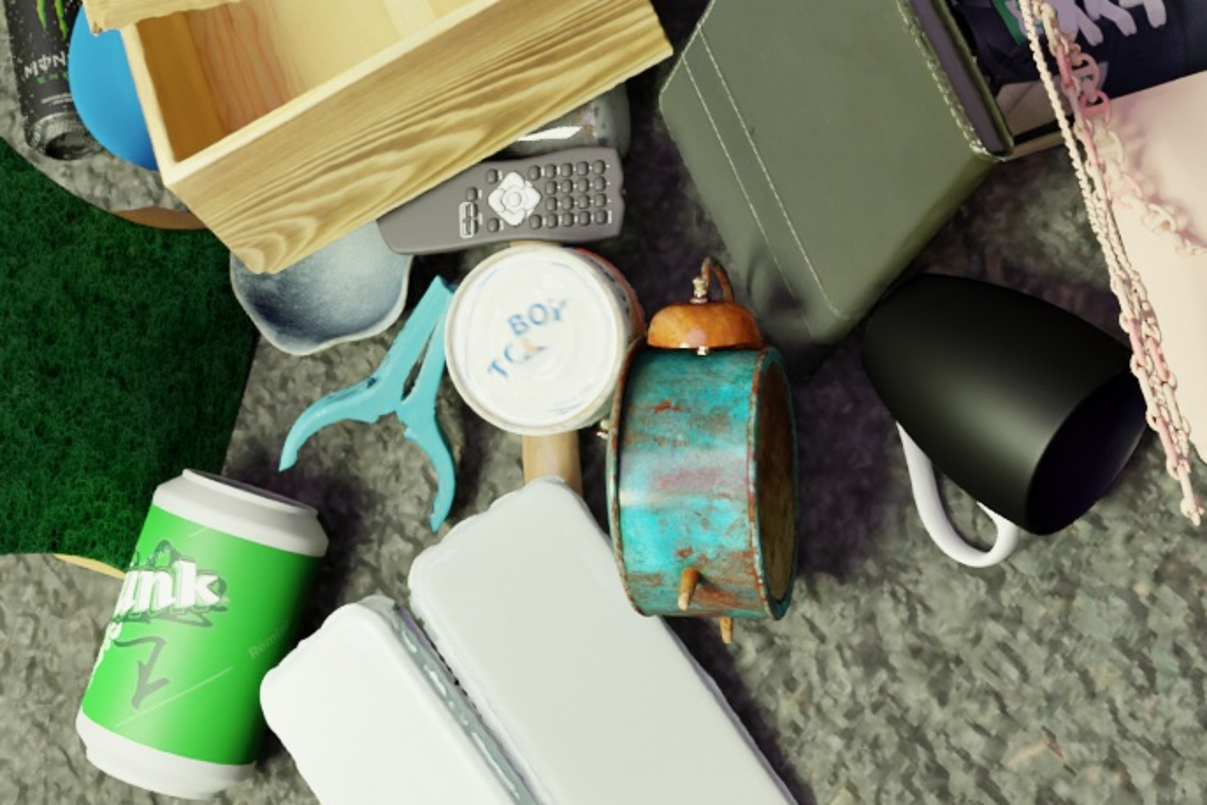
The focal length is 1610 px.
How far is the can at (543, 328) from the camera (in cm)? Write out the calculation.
Edges: (445, 334), (641, 334)
Real size across the line of sight ~ 8.9 cm
Size in pixels = 641 - 445 = 196 px
Depth = focal length * real size / size in pixels = 1610 * 8.9 / 196 = 73.1 cm
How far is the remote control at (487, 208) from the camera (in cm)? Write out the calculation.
Edges: (377, 222), (625, 206)
Real size across the line of sight ~ 11.8 cm
Size in pixels = sqrt((625 - 377)**2 + (222 - 206)**2) = 249 px
Depth = focal length * real size / size in pixels = 1610 * 11.8 / 249 = 76.3 cm
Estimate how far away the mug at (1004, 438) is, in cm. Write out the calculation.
Edges: (991, 283), (991, 565)
Real size across the line of sight ~ 11.8 cm
Size in pixels = 565 - 283 = 282 px
Depth = focal length * real size / size in pixels = 1610 * 11.8 / 282 = 67.4 cm
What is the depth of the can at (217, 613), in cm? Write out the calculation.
Edges: (250, 485), (148, 790)
Real size across the line of sight ~ 15.6 cm
Size in pixels = sqrt((250 - 148)**2 + (790 - 485)**2) = 322 px
Depth = focal length * real size / size in pixels = 1610 * 15.6 / 322 = 78.0 cm
